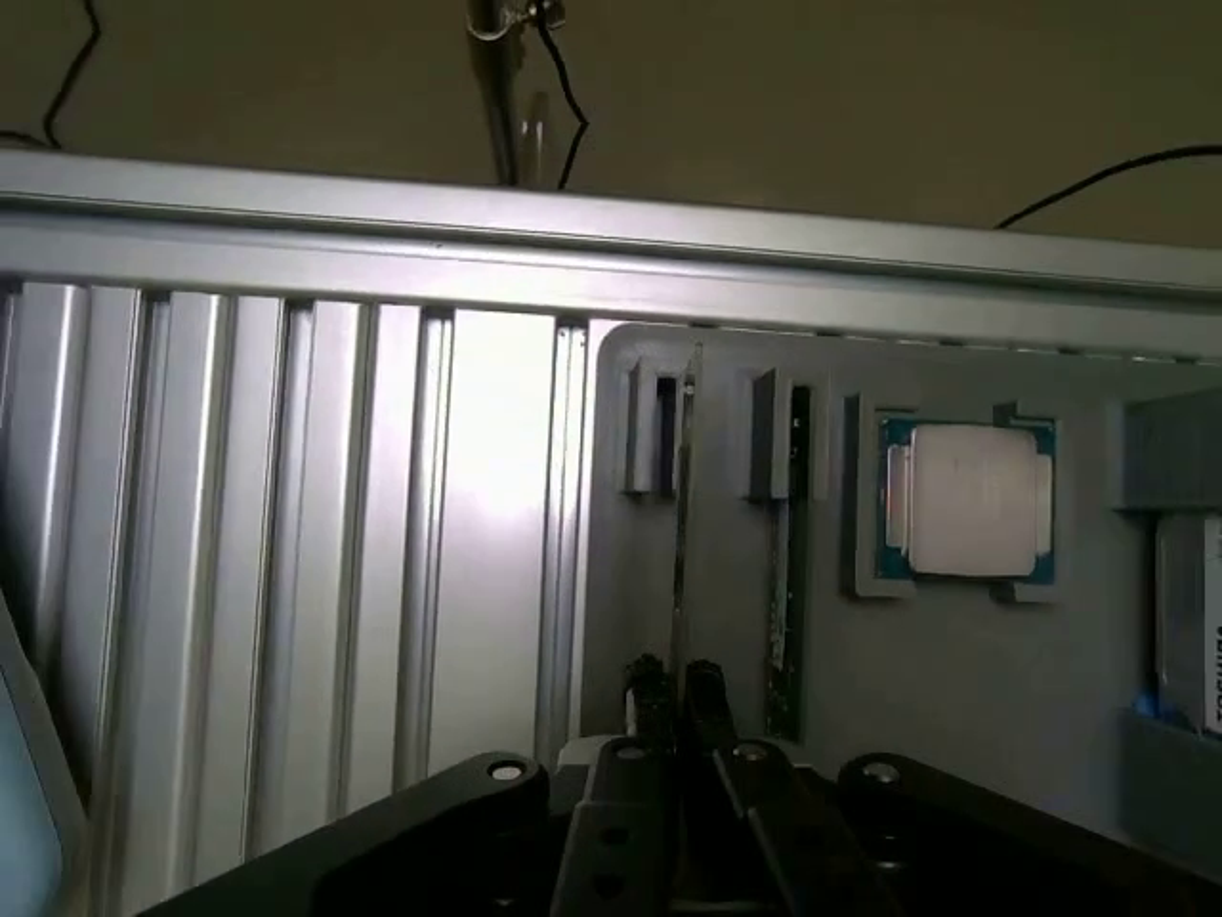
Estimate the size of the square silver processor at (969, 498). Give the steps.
True size: about 4.2 cm
Edge pixels: (969, 425), (969, 575)
Apparent size = 575 - 425 = 150 px
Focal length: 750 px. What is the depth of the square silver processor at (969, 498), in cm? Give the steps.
Distance = focal length * true size / apparent size = 750 * 4.2 / 150 = 21.0 cm
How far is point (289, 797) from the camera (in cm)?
20.8
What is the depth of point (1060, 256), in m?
0.238
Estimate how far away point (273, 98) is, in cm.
107.7
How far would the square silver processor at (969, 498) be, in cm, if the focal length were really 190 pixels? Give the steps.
Distance = focal length * true size / apparent size = 190 * 4.2 / 150 = 5.3 cm
